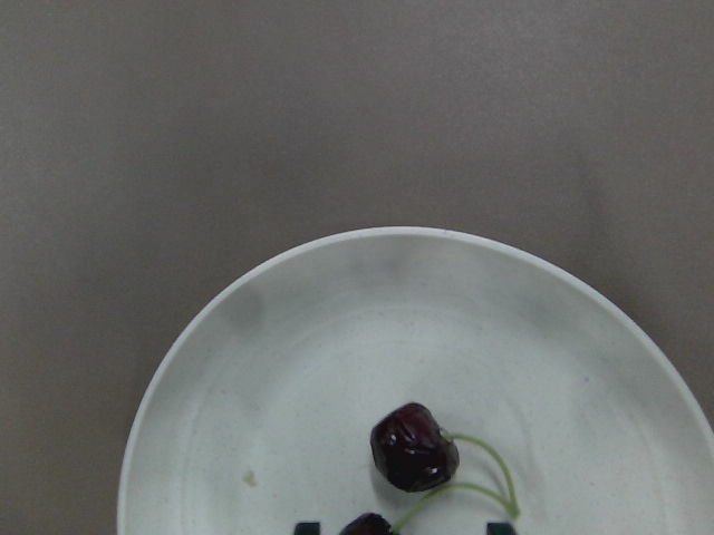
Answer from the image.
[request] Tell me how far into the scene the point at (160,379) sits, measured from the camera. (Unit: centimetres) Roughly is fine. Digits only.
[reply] 19
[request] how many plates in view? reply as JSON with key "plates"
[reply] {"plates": 1}
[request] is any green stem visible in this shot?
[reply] Yes, there's a thin green stem.
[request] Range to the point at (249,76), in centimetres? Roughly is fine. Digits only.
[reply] 23
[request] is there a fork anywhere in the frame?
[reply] No, there's no fork in view.
